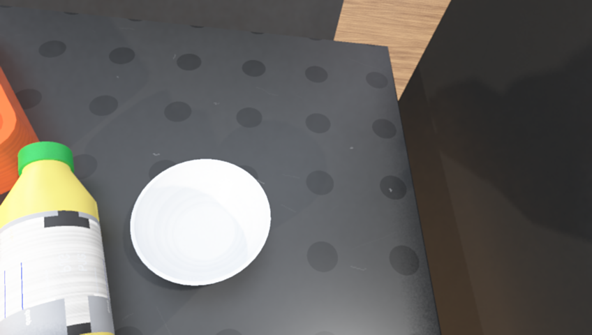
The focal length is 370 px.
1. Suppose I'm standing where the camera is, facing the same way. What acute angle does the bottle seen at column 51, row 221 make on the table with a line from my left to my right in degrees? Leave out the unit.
69
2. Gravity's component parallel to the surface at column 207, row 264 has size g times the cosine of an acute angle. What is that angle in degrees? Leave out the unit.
45
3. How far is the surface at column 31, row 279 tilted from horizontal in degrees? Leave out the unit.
1
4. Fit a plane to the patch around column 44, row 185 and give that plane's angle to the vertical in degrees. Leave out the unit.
62
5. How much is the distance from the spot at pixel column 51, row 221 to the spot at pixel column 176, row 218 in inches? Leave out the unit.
2.9
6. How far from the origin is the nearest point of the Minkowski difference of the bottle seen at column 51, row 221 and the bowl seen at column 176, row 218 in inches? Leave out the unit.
0.7
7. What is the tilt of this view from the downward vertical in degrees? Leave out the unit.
33
